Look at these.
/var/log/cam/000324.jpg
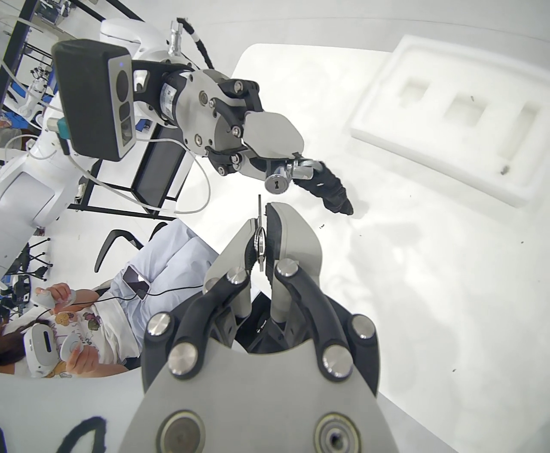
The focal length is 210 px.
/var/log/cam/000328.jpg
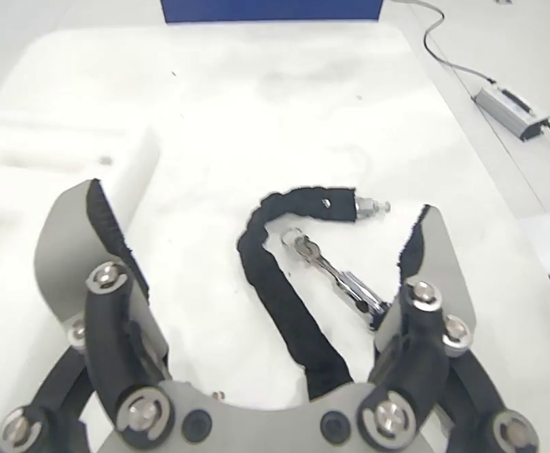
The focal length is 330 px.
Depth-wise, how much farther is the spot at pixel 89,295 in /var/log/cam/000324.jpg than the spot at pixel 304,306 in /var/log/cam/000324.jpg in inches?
27.9 in
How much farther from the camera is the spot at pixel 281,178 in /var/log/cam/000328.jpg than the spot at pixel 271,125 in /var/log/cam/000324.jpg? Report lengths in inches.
6.7 in
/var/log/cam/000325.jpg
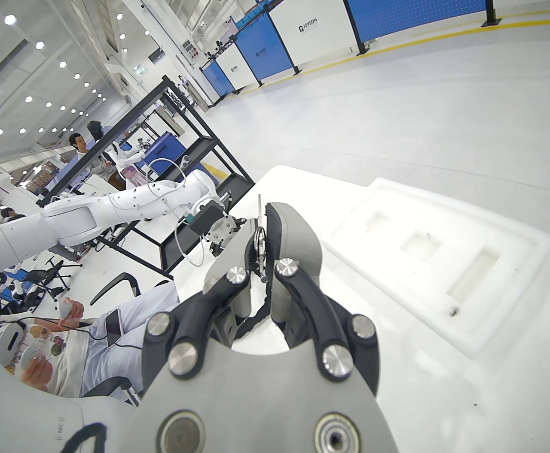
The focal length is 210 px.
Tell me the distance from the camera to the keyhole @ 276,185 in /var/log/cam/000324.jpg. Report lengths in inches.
6.5 in
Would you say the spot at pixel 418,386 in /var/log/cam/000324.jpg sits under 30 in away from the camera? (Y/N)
Y
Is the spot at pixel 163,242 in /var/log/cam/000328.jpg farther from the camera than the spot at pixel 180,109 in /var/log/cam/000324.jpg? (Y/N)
Y
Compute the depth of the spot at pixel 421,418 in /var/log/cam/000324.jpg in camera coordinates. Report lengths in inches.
12.2 in
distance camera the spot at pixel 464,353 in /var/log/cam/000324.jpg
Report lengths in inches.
11.7 in
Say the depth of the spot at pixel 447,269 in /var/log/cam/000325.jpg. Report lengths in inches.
11.8 in
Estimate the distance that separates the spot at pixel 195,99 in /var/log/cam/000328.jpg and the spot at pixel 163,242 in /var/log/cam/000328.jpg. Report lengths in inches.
8.1 in
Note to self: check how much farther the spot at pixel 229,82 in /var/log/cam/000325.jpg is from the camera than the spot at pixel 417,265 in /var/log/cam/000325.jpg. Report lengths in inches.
212.6 in
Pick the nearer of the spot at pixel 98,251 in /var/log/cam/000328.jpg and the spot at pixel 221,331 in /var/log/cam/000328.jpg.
The spot at pixel 98,251 in /var/log/cam/000328.jpg
